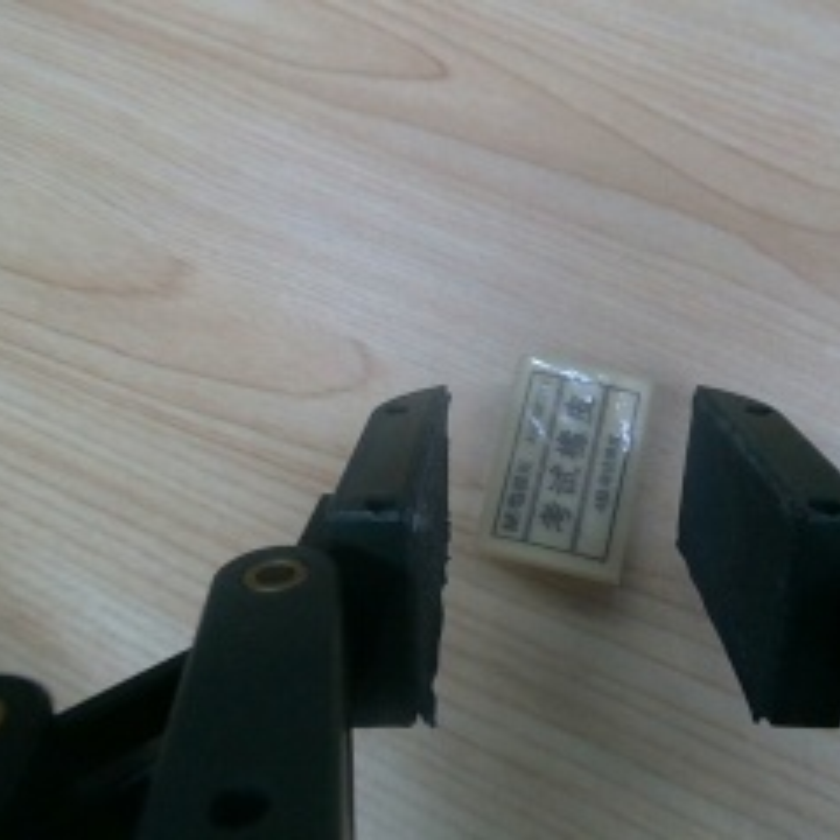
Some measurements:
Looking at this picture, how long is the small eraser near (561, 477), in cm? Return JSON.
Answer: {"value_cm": 3.2}
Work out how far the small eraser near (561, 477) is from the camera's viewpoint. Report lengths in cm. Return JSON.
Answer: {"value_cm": 11.7}
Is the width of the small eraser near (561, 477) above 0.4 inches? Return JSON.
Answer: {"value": true}
